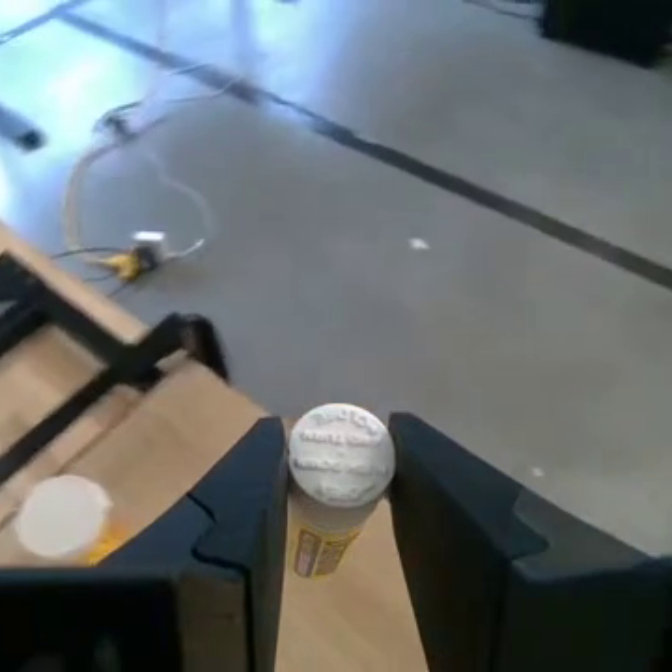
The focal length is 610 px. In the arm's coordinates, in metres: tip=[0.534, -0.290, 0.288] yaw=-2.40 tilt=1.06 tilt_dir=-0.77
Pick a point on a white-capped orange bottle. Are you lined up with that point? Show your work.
White-capped orange bottle: at (342, 456)
Where the gripper would land if lowered vertically: (343, 440)
Error right in the picture ≈ 0.000 m
Error up in the picture ≈ -0.009 m
Picture right, in the arm's axes = (cos(yaw), sin(yaw)) = (cos(-2.40), sin(-2.40)) = (-0.737, -0.675)
Picture up, in the arm's axes = (-sin(yaw), cos(yaw)) = (0.675, -0.737)
Move = error right × picture right + error up × picture up = 0.000 × (-0.737, -0.675) + (-0.009) × (0.675, -0.737) = (-0.006, 0.007) m
New position = tip + move = (0.534, -0.290) + (-0.006, 0.007) = (0.528, -0.283) m
Length of the move = √((-0.006)² + 0.007²) = 0.009 m
Lined up (within 0.02 m)? 0.009 < 0.02, so yes
